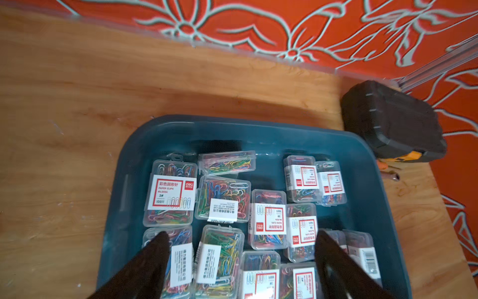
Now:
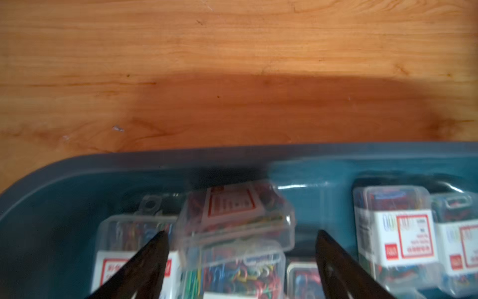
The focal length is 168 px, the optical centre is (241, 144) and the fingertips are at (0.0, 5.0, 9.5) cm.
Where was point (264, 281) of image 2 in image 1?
[240, 196]
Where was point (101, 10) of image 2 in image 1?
[145, 50]
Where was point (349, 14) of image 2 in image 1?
[279, 74]
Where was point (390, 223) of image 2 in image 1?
[297, 170]
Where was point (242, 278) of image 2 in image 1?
[229, 194]
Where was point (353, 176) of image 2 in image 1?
[283, 152]
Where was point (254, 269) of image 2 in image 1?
[235, 191]
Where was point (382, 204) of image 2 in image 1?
[295, 163]
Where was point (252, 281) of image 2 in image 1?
[234, 196]
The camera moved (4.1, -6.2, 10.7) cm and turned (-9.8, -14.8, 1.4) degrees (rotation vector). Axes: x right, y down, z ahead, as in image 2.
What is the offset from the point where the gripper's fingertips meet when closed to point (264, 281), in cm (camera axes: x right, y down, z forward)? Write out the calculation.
In image 1: (240, 196)
Lens distortion: small
Without the rotation = (240, 196) rotated by (9.8, 14.8, -1.4) degrees = (285, 166)
Parallax in y = 166 − 281 = -115 px
Pixels from centre = 166 − 144 = 22 px
Depth = (focal length × move down − pixels from centre × move ahead) / parallax = (168 × (-6.2) − 22 × 10.7) / (-115) = (-1041.6 − 235.4) / (-115) = -1277 / (-115) = 11.1 cm
Right of the camera ≈ 1.5 cm
Down from the camera ≈ 8.5 cm
From the fingertips = (right, down, depth) − fingertips = (1.5, 8.5, 11.1) − (0.0, 5.0, 9.5) = (1.5, 3.5, 1.6) cm
Between the fingers? no
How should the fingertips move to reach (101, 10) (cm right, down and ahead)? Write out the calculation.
In image 1: (145, 50)
Lens distortion: small
Without the rotation = (145, 50) rotated by (9.8, 14.8, -1.4) degrees = (187, 24)
Parallax in x = 187 − 101 = 86 px
Pixels from centre = 187 − 241 = -54 px
Depth = (focal length × move right − pixels from centre × move ahead) / parallax = (168 × 4.1 − (-54) × 10.7) / 86 = (688.8 − (-577.8)) / 86 = 1266.6 / 86 = 14.7 cm
Right of the camera ≈ -12.4 cm
Down from the camera ≈ -11.0 cm
From the fingertips = (right, down, depth) − fingertips = (-12.4, -11.0, 14.7) − (0.0, 5.0, 9.5) = (-12.4, -16.0, 5.2) cm
Between the fingers? no
